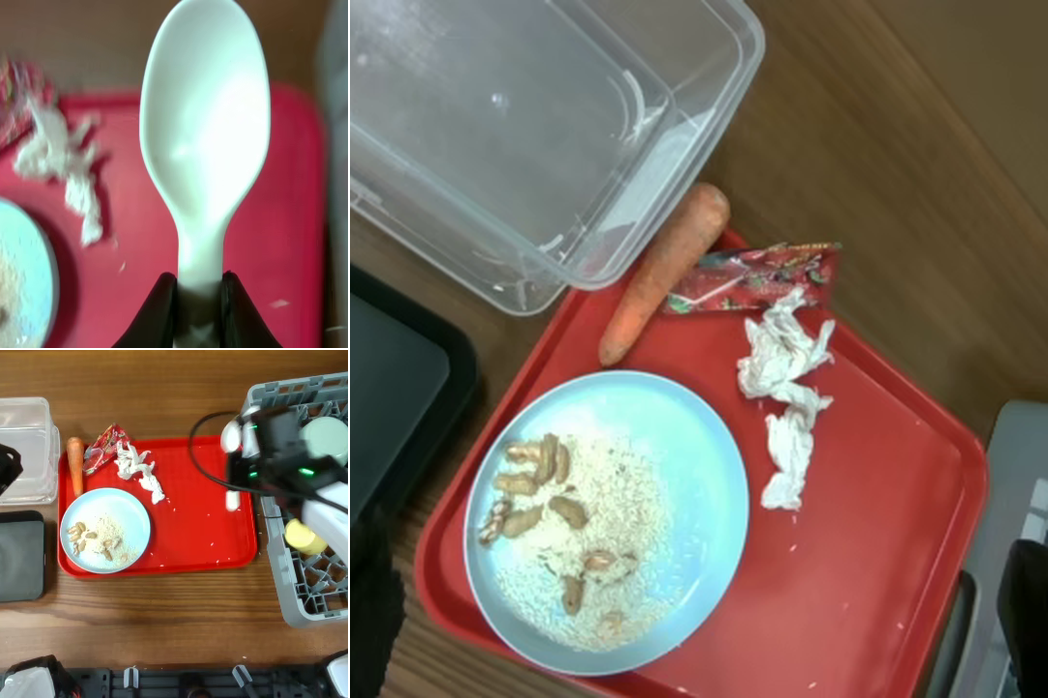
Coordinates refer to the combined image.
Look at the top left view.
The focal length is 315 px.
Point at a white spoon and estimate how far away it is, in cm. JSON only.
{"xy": [205, 125], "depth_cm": 11.1}
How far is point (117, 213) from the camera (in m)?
0.295
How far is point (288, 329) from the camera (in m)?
0.238
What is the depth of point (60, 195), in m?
0.314
